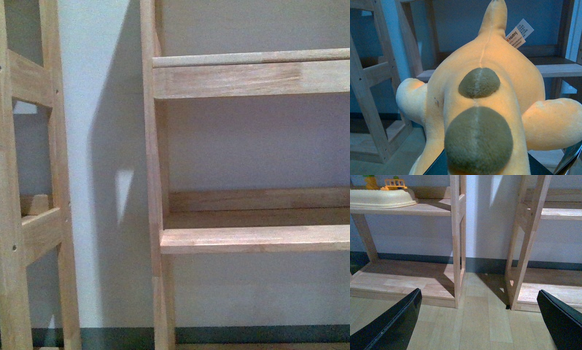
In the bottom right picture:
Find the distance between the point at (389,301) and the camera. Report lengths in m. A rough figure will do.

0.75 m

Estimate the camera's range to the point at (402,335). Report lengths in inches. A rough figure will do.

3 in

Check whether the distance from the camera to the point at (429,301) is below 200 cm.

Yes

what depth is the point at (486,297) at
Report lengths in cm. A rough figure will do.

79 cm

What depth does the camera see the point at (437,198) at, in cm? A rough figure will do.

69 cm

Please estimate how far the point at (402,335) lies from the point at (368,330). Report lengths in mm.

18 mm

